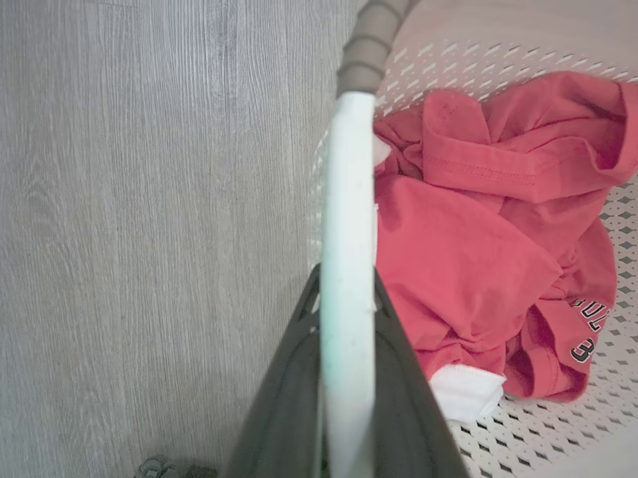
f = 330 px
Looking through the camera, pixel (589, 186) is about 17 cm away.
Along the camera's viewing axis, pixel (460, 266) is 17 cm out.
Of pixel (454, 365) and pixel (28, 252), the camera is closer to pixel (454, 365).
